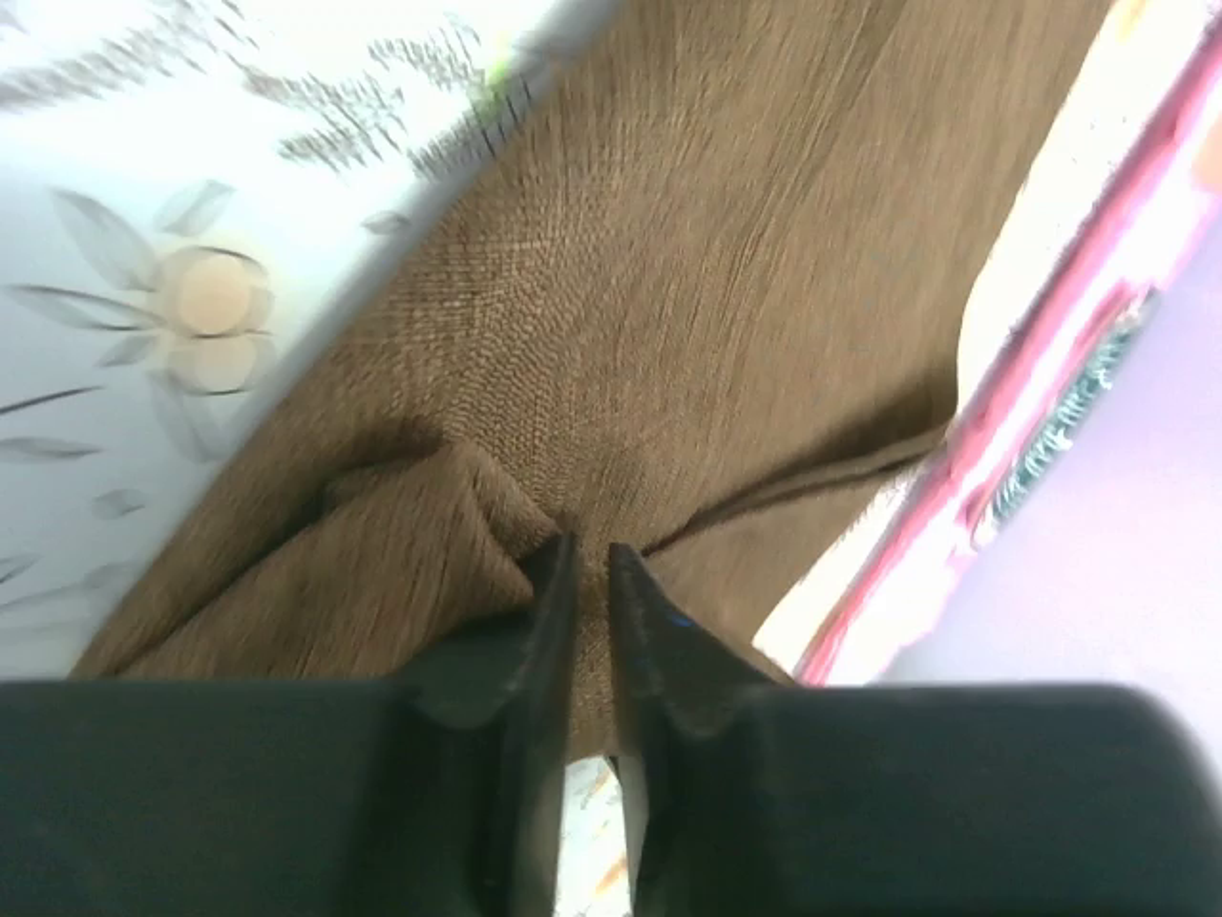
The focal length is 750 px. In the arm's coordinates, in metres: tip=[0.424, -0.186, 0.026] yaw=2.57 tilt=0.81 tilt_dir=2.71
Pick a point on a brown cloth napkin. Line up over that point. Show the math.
Brown cloth napkin: at (673, 339)
Where the gripper would land: (576, 546)
Offset right in the image ≈ 0.029 m
Offset up in the image ≈ 0.035 m
Image right, in the arm's axes = (cos(yaw), sin(yaw)) = (cos(2.57), sin(2.57)) = (-0.841, 0.541)
Image up, in the arm's axes = (-sin(yaw), cos(yaw)) = (-0.541, -0.841)
Move = offset right · image right + offset up · image up = 0.029 · (-0.841, 0.541) + 0.035 · (-0.541, -0.841) = (-0.043, -0.014) m
New position = tip + move = (0.424, -0.186) + (-0.043, -0.014) = (0.381, -0.200) m
Distance to move = √((-0.043)² + (-0.014)²) = 0.045 m
Lined up already (within 0.02 m)? 0.045 ≥ 0.02, so no
